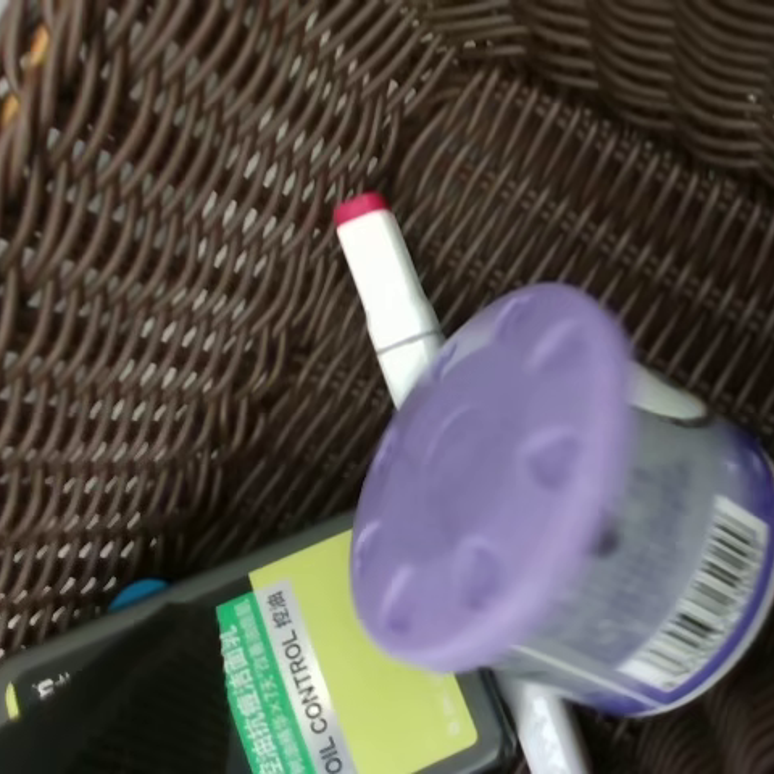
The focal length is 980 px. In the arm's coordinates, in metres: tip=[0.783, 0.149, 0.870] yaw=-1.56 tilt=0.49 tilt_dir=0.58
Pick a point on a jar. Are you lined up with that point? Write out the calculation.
Jar: pixel (657, 565)
Where the gripper would land: (556, 605)
Error right in the image ≈ 0.014 m
Error up in the image ≈ 0.006 m
Image right, in the arm's axes = (cos(yaw), sin(yaw)) = (cos(-1.56), sin(-1.56)) = (0.011, -1.000)
Image up, in the arm's axes = (-sin(yaw), cos(yaw)) = (1.000, 0.011)
Move = error right · image right + error up · image up = 0.014 · (0.011, -1.000) + 0.006 · (1.000, 0.011) = (0.006, -0.014) m
Goal = tip + move = (0.783, 0.149) + (0.006, -0.014) = (0.789, 0.135) m
Length of the move = √(0.006² + (-0.014)²) = 0.015 m
Lined up (within 0.02 m)? 0.015 < 0.02, so yes
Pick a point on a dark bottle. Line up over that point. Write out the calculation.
Dark bottle: pixel (326, 679)
Where the gripper would land: (556, 605)
Error right in the image ≈ -0.052 m
Error up in the image ≈ -0.023 m
Image right, in the arm's axes = (cos(yaw), sin(yaw)) = (cos(-1.56), sin(-1.56)) = (0.011, -1.000)
Image up, in the arm's axes = (-sin(yaw), cos(yaw)) = (1.000, 0.011)
Move = error right · image right + error up · image up = -0.052 · (0.011, -1.000) + (-0.023) · (1.000, 0.011) = (-0.024, 0.052) m
Goal = tip + move = (0.783, 0.149) + (-0.024, 0.052) = (0.759, 0.201) m
Length of the move = √((-0.024)² + 0.052²) = 0.057 m
Lined up before moving (within 0.02 m)? 0.057 ≥ 0.02, so no
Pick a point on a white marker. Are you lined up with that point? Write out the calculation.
White marker: pixel (391, 315)
Where the gripper would land: (556, 605)
Error right in the image ≈ -0.052 m
Error up in the image ≈ 0.049 m
Image right, in the arm's axes = (cos(yaw), sin(yaw)) = (cos(-1.56), sin(-1.56)) = (0.011, -1.000)
Image up, in the arm's axes = (-sin(yaw), cos(yaw)) = (1.000, 0.011)
Move = error right · image right + error up · image up = -0.052 · (0.011, -1.000) + 0.049 · (1.000, 0.011) = (0.048, 0.053) m
Goal = tip + move = (0.783, 0.149) + (0.048, 0.053) = (0.831, 0.202) m
Length of the move = √(0.048² + 0.053²) = 0.072 m
Lined up (within 0.02 m)? 0.072 ≥ 0.02, so no
